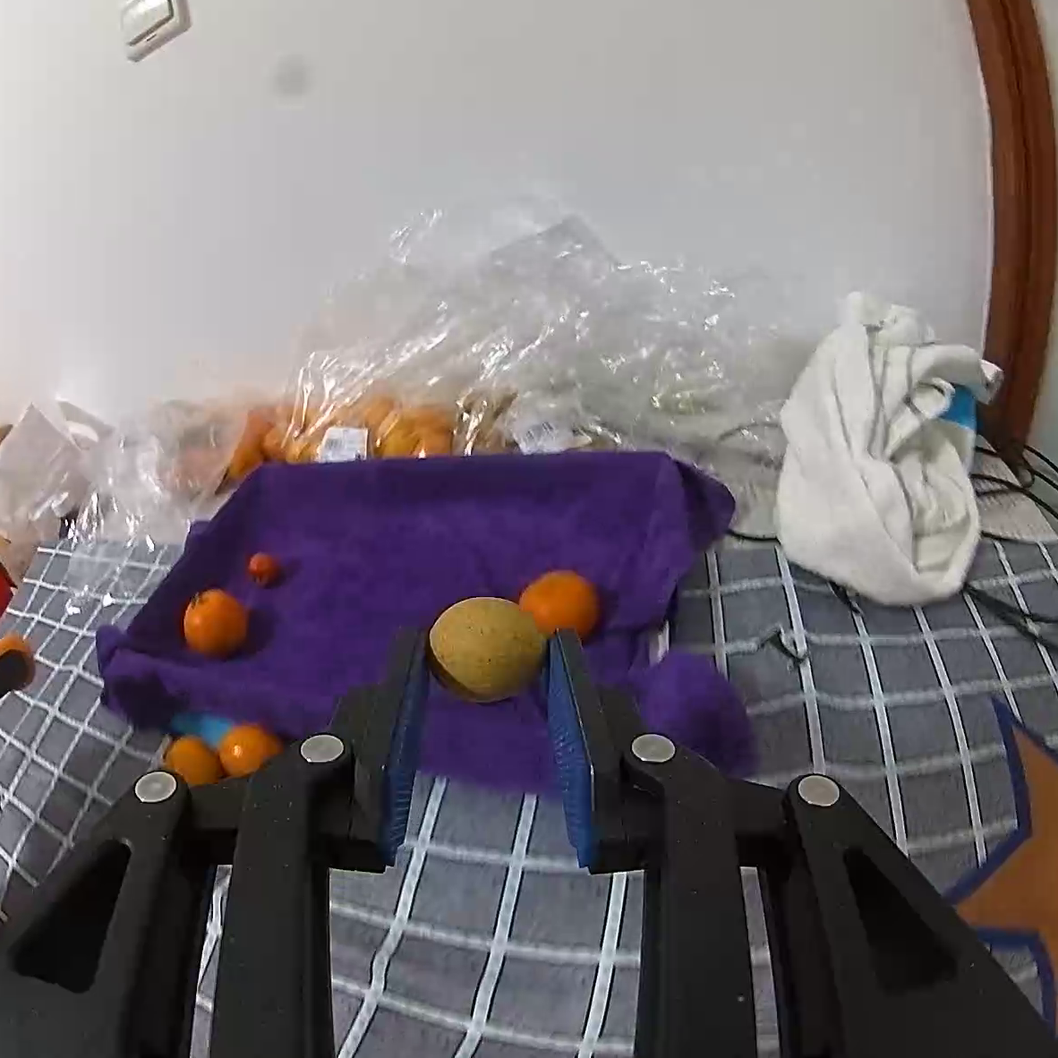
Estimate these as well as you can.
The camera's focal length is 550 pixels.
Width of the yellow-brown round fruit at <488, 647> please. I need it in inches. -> Around 0.9 in, I'd say.
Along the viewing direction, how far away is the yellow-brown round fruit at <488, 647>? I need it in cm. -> The camera is 10.6 cm from the yellow-brown round fruit at <488, 647>.
